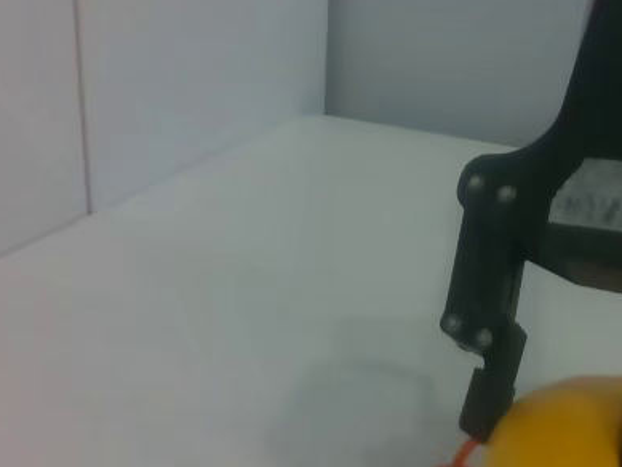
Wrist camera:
<question>How far is the surface at (x=557, y=101) located from the surface at (x=189, y=18)? A rough figure will do.</question>
<answer>0.35 m</answer>
<question>At what distance from the camera does the surface at (x=125, y=263) appear? A rough figure will do.</question>
<answer>0.59 m</answer>
<question>how far away is the surface at (x=125, y=263) from the surface at (x=472, y=202)
A rough figure will do.</question>
<answer>0.33 m</answer>
<question>Tell me the distance between the camera and the surface at (x=8, y=386). A rough figure will do.</question>
<answer>0.46 m</answer>
<question>What's the distance from my viewpoint to the surface at (x=173, y=51)? A rough figure will do.</question>
<answer>0.71 m</answer>
<question>distance from camera to the surface at (x=555, y=163)? A rough figure will do.</question>
<answer>0.29 m</answer>
<question>Please report the distance between the lens and the surface at (x=472, y=202). A rough figure will do.</question>
<answer>0.30 m</answer>
<question>camera to the surface at (x=189, y=18) distance pls
A rough figure will do.</question>
<answer>0.72 m</answer>
